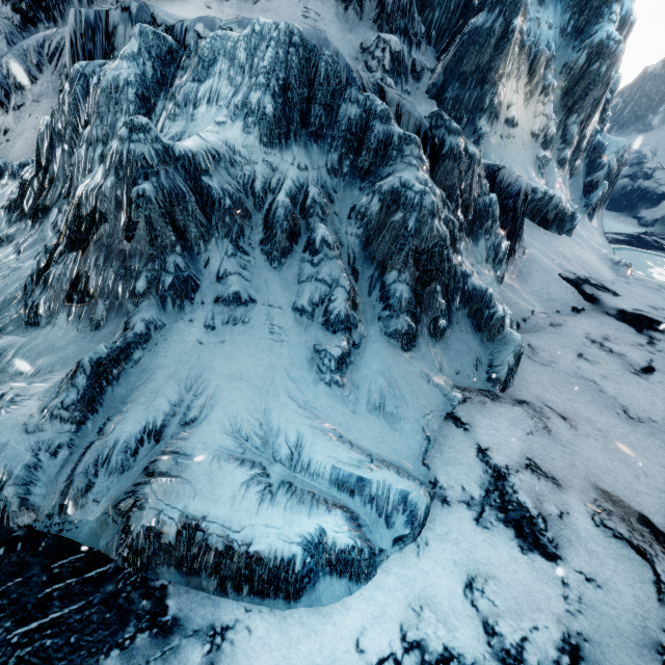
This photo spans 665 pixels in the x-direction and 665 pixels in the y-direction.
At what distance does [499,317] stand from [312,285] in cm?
399

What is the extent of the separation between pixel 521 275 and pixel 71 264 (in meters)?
12.0

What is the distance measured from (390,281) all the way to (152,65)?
640cm

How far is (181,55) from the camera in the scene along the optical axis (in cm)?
691

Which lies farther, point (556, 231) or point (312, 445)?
point (556, 231)

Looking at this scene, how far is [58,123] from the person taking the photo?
6633 millimetres

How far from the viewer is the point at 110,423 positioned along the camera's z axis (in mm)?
3773

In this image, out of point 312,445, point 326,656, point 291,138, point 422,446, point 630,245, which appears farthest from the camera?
point 630,245

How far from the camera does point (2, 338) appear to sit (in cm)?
476

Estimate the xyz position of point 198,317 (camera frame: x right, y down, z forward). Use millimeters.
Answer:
(-1942, -219, 4836)

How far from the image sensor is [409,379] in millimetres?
5590

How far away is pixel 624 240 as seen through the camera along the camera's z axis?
85.0 feet

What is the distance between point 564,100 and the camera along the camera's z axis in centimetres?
1689

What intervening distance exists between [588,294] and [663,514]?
8753 millimetres

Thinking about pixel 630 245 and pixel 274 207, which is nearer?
pixel 274 207

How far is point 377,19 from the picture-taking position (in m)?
14.9

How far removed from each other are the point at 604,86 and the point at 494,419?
20.4m

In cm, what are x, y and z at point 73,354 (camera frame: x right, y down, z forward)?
(-344, 30, 441)

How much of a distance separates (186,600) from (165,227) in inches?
173

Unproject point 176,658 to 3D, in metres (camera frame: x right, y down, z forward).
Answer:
(-1.28, 2.66, 2.72)

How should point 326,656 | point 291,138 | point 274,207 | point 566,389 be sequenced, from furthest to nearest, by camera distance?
point 566,389 > point 291,138 > point 274,207 > point 326,656

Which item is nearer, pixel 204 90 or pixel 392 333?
pixel 392 333

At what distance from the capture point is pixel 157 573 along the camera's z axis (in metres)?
3.18
